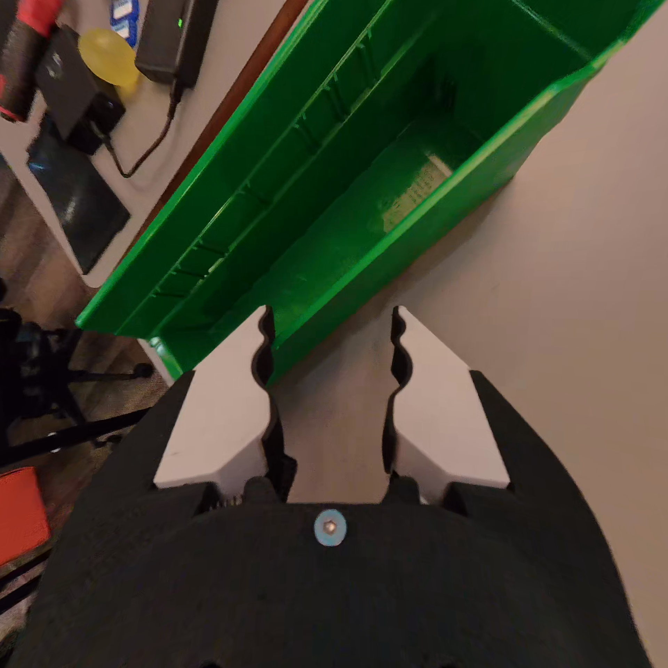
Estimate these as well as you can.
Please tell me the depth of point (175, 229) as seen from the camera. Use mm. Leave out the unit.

161

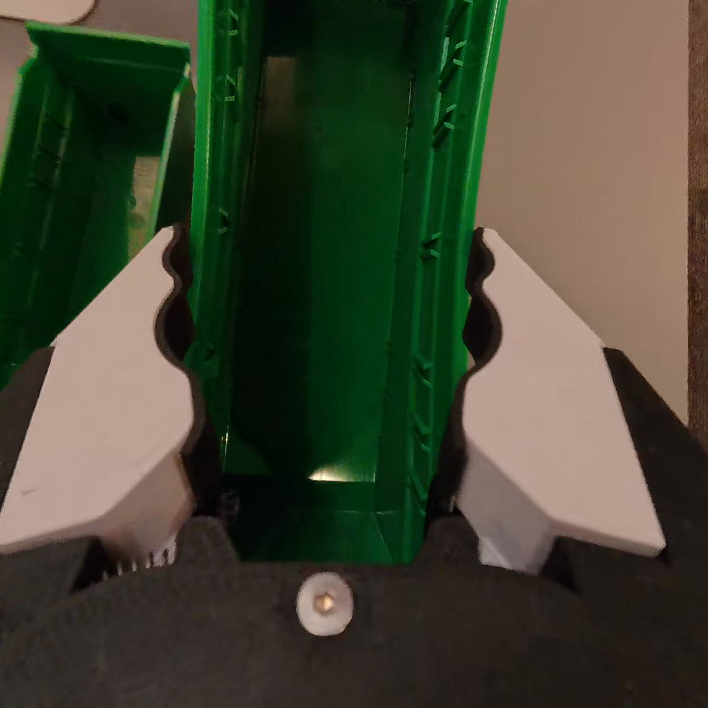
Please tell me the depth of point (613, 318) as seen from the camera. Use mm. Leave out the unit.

412

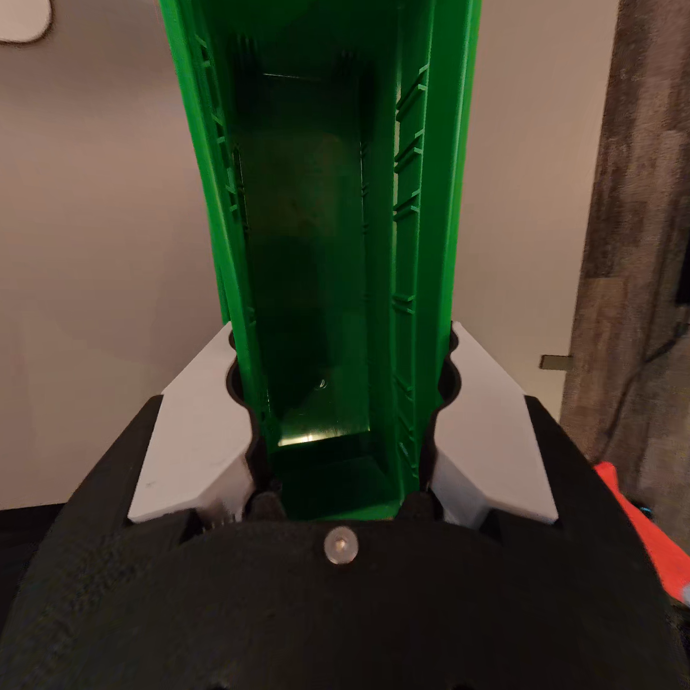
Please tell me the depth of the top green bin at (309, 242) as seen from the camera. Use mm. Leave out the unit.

182

